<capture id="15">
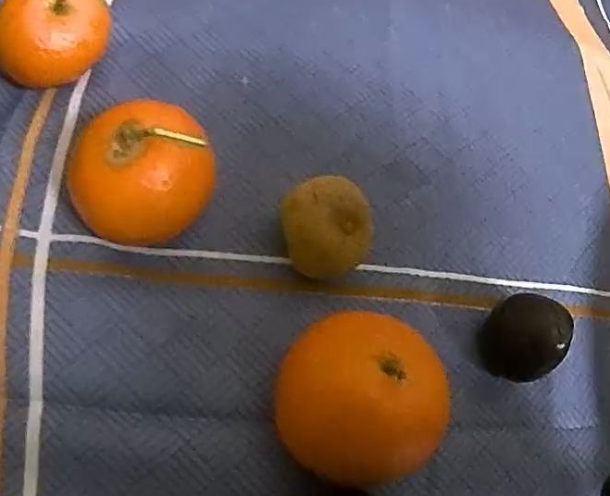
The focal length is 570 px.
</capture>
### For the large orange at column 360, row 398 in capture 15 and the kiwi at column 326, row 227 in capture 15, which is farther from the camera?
the kiwi

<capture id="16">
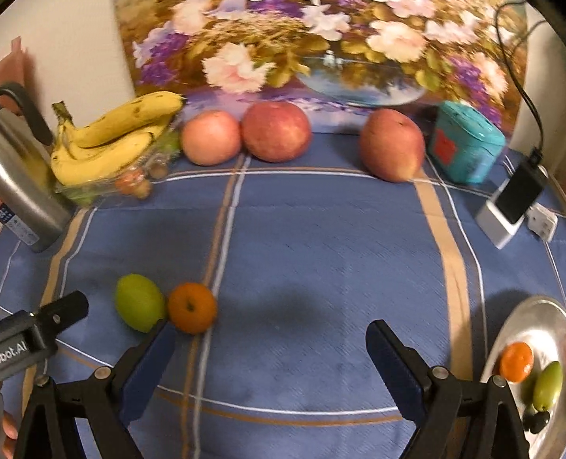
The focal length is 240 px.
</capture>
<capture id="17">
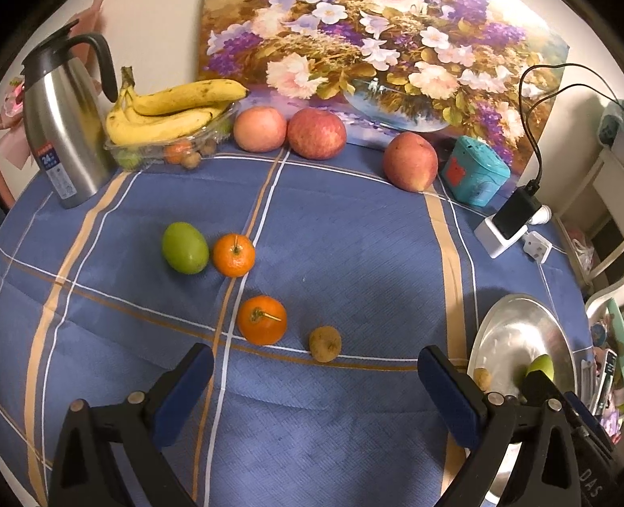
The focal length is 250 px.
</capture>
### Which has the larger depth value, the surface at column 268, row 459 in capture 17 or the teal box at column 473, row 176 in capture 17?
The teal box at column 473, row 176 in capture 17 is further away.

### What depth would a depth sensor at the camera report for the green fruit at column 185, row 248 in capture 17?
I'd estimate 0.184 meters.

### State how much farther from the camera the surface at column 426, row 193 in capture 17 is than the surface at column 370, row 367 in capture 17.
I'd say 0.135 meters.

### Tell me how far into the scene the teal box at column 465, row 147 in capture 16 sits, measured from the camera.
Its depth is about 0.211 meters.

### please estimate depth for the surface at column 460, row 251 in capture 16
It's 0.187 meters away.

